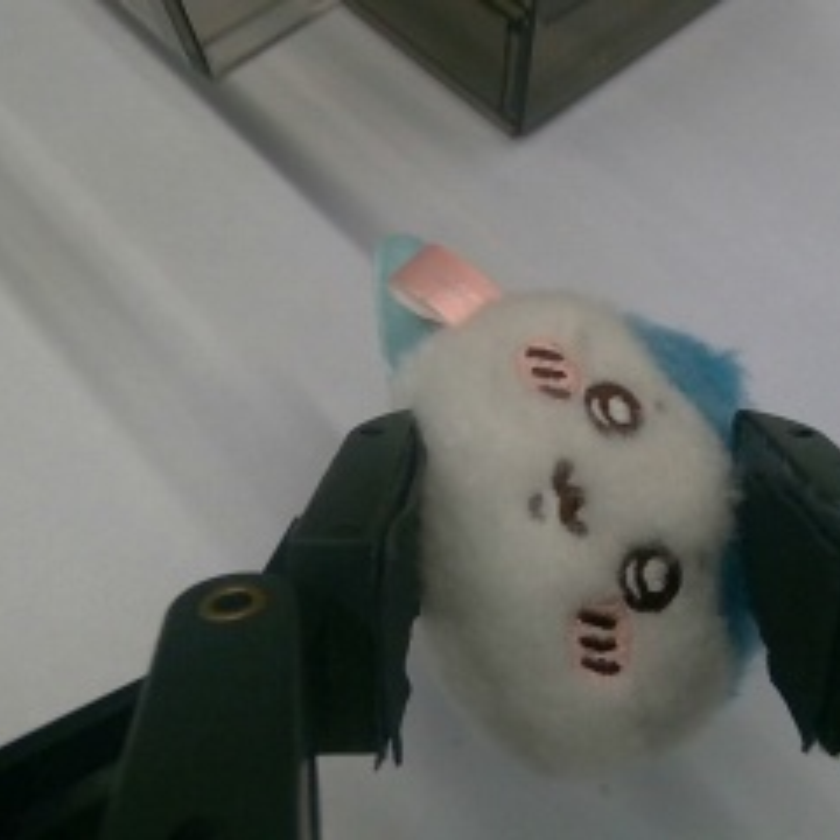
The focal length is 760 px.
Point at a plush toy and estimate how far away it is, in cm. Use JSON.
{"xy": [561, 439], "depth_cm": 8.2}
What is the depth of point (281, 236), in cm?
19.4
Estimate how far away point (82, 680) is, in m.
0.145
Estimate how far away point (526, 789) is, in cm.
14.4
